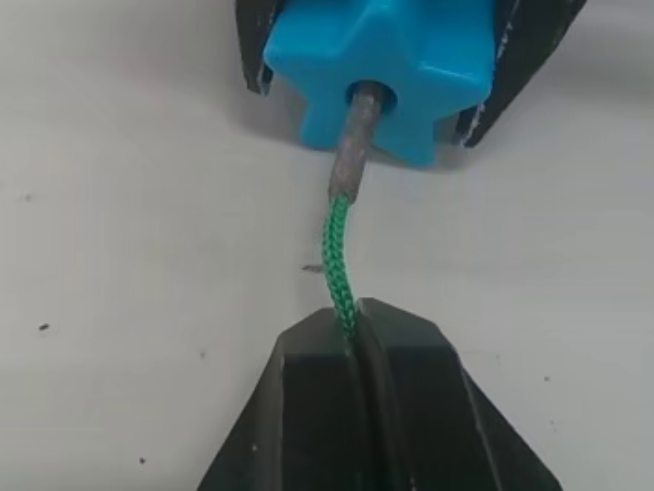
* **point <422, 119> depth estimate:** 10 cm
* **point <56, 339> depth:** 9 cm
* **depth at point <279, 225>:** 11 cm
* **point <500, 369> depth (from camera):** 10 cm
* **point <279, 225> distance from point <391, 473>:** 5 cm
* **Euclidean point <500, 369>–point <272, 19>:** 6 cm
